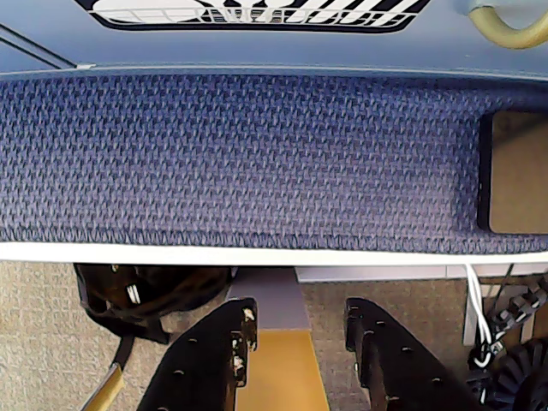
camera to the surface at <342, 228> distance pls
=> 12.1 inches
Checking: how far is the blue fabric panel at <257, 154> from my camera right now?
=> 11.9 inches
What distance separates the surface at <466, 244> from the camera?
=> 12.4 inches
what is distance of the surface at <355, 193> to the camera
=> 12.1 inches
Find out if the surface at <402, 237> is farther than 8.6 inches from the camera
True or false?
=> True
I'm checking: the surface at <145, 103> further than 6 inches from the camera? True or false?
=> True
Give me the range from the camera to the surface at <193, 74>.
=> 11.7 inches
